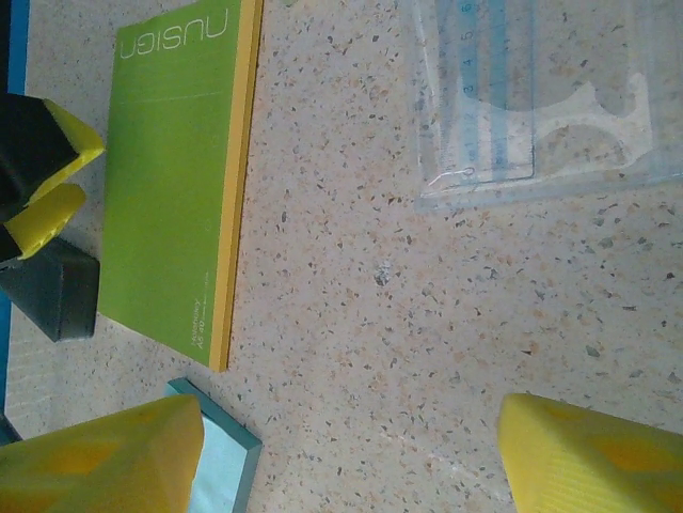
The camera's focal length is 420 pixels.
The estimated depth of the pencil case at pixel (534, 96) from the camera is 142 millimetres.
Out of the spot at pixel (352, 327) and the spot at pixel (660, 121), the one further from the camera is the spot at pixel (352, 327).
The depth gap between the spot at pixel (641, 245) and the farther spot at pixel (374, 460) is 57 millimetres.
The 3D distance between the spot at pixel (352, 327) and the pencil case at pixel (534, 96) comes to 115 millimetres.
